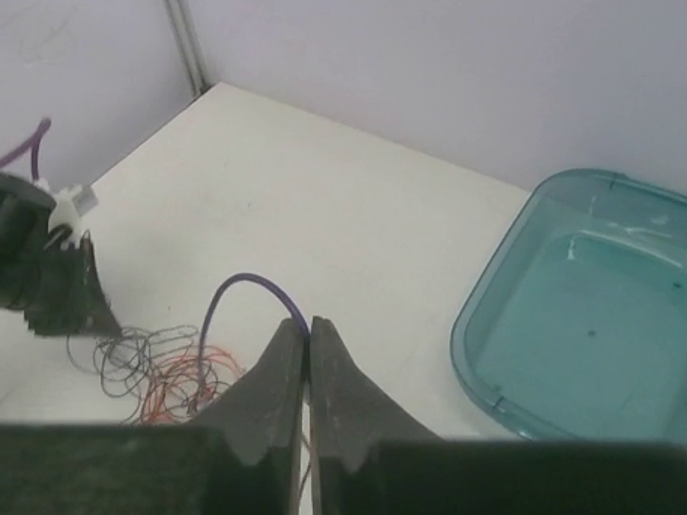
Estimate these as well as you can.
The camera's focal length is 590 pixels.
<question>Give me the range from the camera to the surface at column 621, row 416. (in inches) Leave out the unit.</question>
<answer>24.8</answer>
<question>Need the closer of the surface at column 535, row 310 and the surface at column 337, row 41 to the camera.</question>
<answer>surface at column 535, row 310</answer>
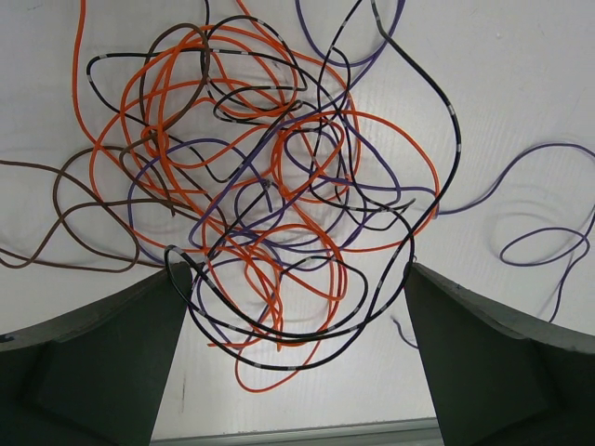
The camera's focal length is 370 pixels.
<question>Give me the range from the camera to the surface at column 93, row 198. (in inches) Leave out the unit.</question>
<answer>8.0</answer>
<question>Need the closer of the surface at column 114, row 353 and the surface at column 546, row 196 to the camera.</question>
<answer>surface at column 114, row 353</answer>
